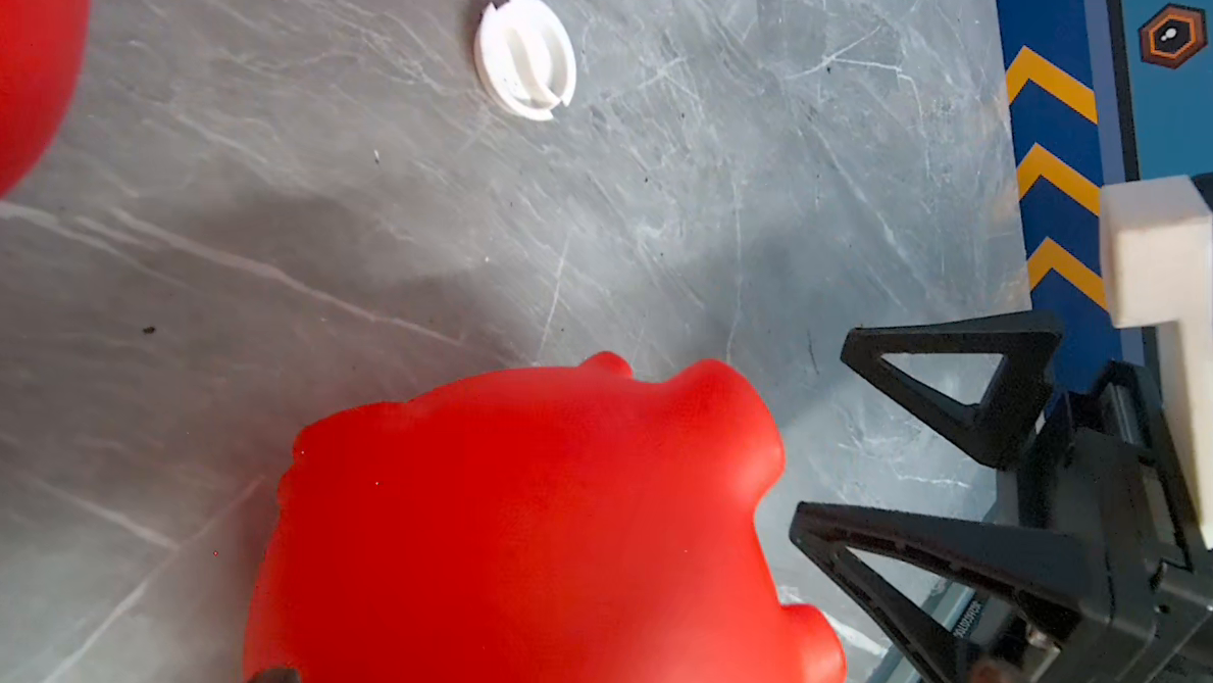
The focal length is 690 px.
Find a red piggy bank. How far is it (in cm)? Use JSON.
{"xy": [514, 599], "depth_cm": 10.3}
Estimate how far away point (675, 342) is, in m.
0.263
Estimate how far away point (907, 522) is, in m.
0.198
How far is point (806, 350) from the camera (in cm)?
33.2
